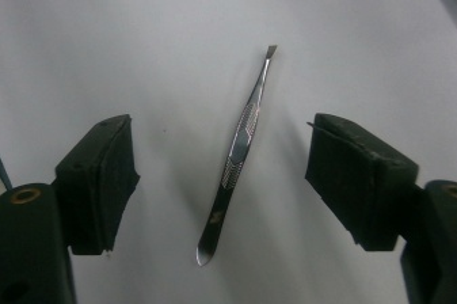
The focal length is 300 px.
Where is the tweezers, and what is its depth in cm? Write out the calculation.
Location: (250, 117)
Opposite edges: (201, 265), (273, 45)
Apparent size = sqrt((273 - 201)^2 + (265 - 45)^2) = 231 px
Real size: about 9.0 cm
Distance from the camera = focal length * real size / apparent size = 300 * 9.0 / 231 = 11.7 cm
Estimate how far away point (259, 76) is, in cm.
11.7
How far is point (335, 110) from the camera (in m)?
0.11
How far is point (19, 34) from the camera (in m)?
0.13
